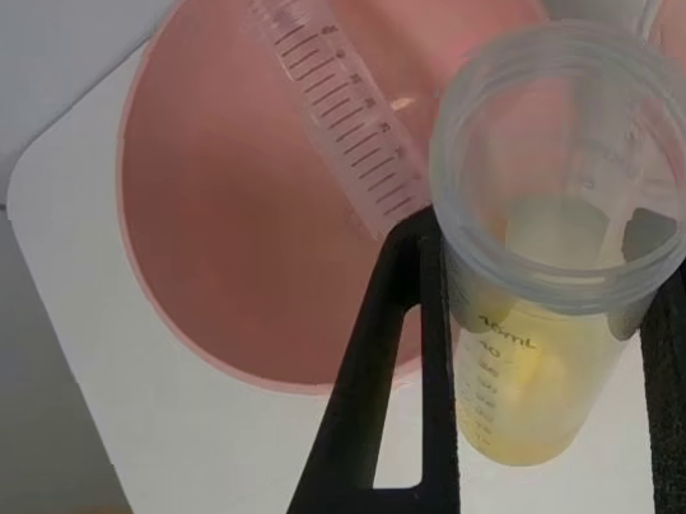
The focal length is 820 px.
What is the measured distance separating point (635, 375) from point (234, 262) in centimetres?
14.4

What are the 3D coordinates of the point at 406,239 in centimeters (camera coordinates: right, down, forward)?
(1.0, -0.2, 12.0)

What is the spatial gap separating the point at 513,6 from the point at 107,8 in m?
0.20

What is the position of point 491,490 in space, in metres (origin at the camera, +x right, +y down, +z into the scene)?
(0.053, 0.083, 0.286)

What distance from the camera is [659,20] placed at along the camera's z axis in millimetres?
179

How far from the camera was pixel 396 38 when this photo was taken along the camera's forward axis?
0.981ft

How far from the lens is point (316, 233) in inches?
12.41

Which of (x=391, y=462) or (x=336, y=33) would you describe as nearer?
(x=336, y=33)

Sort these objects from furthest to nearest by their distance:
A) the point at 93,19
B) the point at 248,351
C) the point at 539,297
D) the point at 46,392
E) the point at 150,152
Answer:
the point at 46,392
the point at 93,19
the point at 150,152
the point at 248,351
the point at 539,297

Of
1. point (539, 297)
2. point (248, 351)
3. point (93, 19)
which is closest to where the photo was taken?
point (539, 297)

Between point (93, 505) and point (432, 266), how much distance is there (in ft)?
3.05

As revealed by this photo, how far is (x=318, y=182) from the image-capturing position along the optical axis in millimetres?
318

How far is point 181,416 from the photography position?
35.1cm

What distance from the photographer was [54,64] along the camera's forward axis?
0.37 metres

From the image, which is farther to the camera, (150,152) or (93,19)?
(93,19)

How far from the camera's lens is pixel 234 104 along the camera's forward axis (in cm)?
30.5

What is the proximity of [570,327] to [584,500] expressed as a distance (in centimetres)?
18.9

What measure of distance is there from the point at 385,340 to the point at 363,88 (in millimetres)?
177

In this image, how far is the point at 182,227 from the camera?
0.29m

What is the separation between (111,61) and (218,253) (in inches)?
5.53

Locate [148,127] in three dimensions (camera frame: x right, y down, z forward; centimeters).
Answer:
(-6.3, -4.3, 28.7)

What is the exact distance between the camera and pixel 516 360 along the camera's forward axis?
116 mm

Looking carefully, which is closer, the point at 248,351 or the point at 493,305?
the point at 493,305
